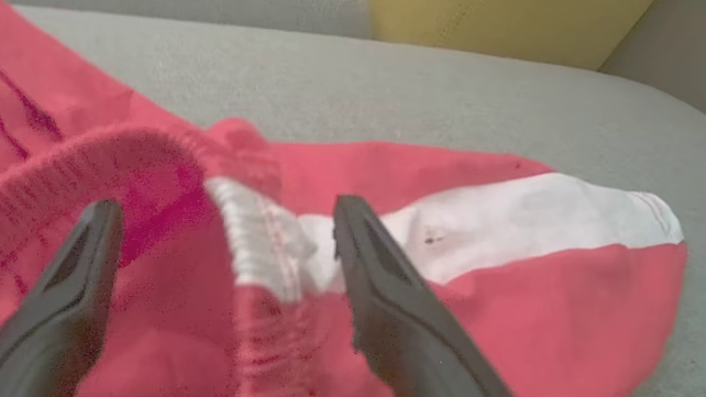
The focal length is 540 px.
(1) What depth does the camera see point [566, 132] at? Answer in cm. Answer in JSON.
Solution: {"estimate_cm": 39.8}
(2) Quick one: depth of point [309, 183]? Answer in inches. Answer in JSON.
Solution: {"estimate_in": 7.6}
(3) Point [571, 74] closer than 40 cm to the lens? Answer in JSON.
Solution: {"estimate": false}
